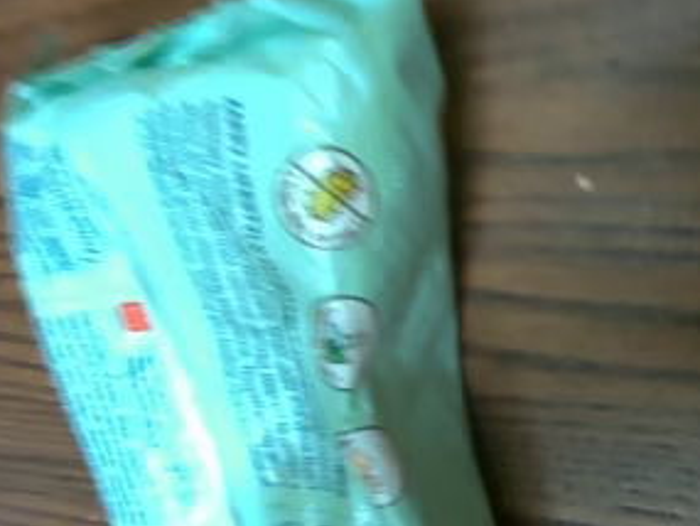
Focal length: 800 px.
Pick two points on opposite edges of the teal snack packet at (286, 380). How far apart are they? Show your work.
True size ≈ 6.4 cm
Edges: (70, 415), (456, 354)
Size in pixels = √((456 − 70)² + (415 − 354)²) = 391 px
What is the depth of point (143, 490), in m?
0.128
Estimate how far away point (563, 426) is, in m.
0.130
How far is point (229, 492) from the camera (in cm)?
12.2
